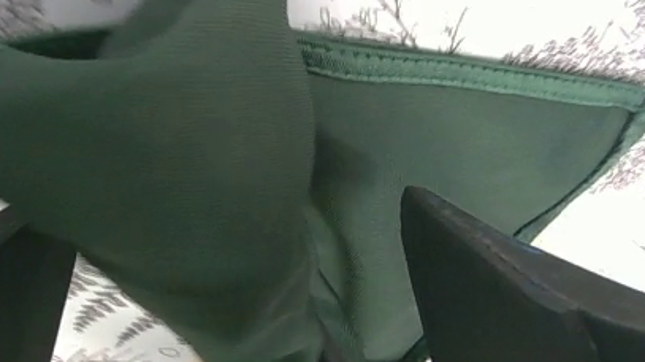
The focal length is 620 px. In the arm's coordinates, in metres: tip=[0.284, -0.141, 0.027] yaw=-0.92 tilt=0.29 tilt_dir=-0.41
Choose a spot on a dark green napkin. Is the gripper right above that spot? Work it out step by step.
Dark green napkin: pixel (227, 157)
Where the gripper would land: (226, 162)
Offset right in the picture ~ -0.007 m
Offset up in the picture ~ 0.038 m
Picture right, in the arm's axes = (cos(yaw), sin(yaw)) = (cos(-0.92), sin(-0.92)) = (0.606, -0.796)
Picture up, in the arm's axes = (-sin(yaw), cos(yaw)) = (0.796, 0.606)
Move = offset right * picture right + offset up * picture up = -0.007 * (0.606, -0.796) + 0.038 * (0.796, 0.606) = (0.026, 0.029) m
New position = tip + move = (0.284, -0.141) + (0.026, 0.029) = (0.310, -0.112) m
Length of the move = sqrt(0.026**2 + 0.029**2) = 0.039 m
Lined up (within 0.02 m)? 0.039 >= 0.02, so no
